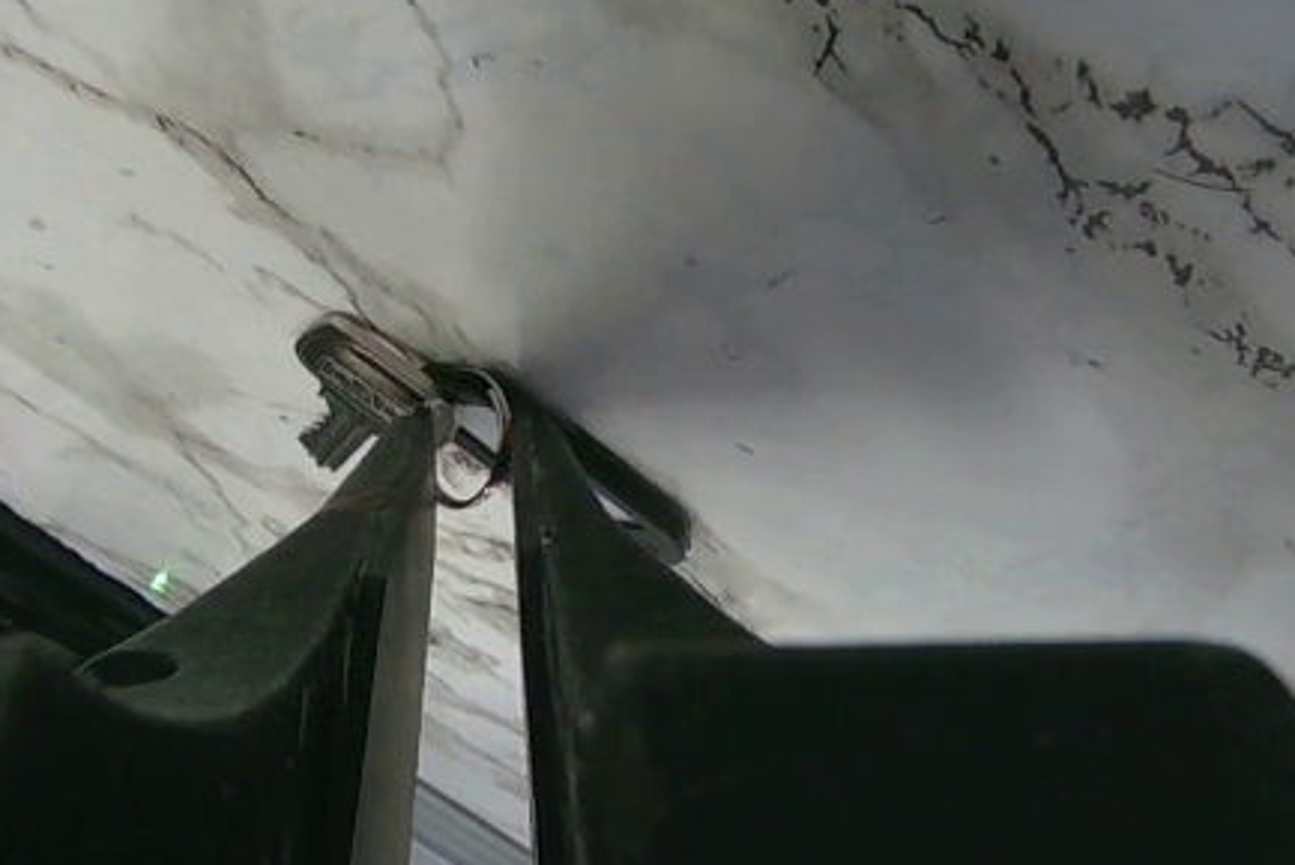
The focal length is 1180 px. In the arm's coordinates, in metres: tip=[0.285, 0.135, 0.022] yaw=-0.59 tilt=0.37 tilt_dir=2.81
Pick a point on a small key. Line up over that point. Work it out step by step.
Small key: at (372, 378)
Going straight down, the gripper lands at: (492, 392)
Error right in the image ≈ -0.018 m
Error up in the image ≈ -0.007 m
Image right, in the arm's axes = (cos(yaw), sin(yaw)) = (cos(-0.59), sin(-0.59)) = (0.831, -0.556)
Image up, in the arm's axes = (-sin(yaw), cos(yaw)) = (0.556, 0.831)
Move = error right × image right + error up × image up = -0.018 × (0.831, -0.556) + (-0.007) × (0.556, 0.831) = (-0.019, 0.004) m
Goal = tip + move = (0.285, 0.135) + (-0.019, 0.004) = (0.266, 0.139) m
Distance to move = √((-0.019)² + 0.004²) = 0.019 m
Already lined up (within 0.02 m)? 0.019 < 0.02, so yes
